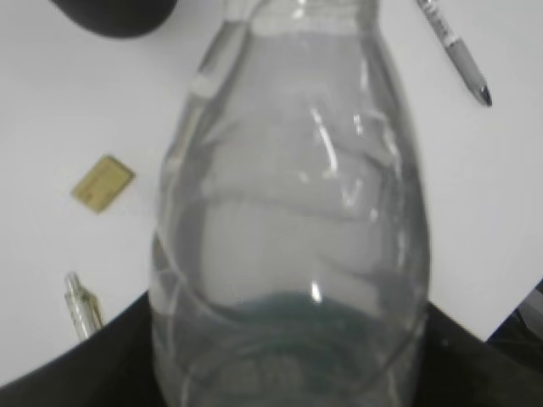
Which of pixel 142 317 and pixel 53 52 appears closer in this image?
pixel 142 317

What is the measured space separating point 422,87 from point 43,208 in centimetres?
23.7

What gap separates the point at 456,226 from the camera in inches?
10.76

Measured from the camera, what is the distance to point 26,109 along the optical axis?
0.751 feet

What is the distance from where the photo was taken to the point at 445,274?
276mm

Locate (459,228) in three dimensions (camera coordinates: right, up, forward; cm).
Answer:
(12.1, -2.6, 27.3)

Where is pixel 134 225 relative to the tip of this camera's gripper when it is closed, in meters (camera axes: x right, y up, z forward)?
(-0.083, 0.011, 0.123)

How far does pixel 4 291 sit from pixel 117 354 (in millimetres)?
210

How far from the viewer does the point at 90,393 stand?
0.064 m

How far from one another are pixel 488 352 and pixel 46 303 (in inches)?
9.55

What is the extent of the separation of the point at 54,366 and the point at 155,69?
187 millimetres

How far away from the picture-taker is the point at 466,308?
27.6cm

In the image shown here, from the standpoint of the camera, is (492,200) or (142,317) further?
(492,200)

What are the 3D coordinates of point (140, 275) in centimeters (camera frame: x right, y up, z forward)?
(-7.9, -5.1, 24.7)

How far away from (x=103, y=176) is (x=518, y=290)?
0.275 meters

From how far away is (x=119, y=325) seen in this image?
0.286 ft

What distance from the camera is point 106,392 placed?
6.6 cm

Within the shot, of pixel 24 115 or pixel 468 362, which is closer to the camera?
pixel 468 362

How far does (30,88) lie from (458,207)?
0.264m

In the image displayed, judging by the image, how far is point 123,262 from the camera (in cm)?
24.5

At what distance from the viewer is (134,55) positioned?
229mm

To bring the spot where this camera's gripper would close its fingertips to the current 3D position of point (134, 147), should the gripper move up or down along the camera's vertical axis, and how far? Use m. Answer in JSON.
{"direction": "up", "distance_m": 0.056}

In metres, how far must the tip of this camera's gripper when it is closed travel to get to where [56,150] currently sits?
0.176

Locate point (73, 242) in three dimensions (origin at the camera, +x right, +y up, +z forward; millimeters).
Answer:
(-115, -30, 241)

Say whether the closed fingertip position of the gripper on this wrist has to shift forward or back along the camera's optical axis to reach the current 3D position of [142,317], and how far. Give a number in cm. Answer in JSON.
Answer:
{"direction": "back", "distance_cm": 3.0}
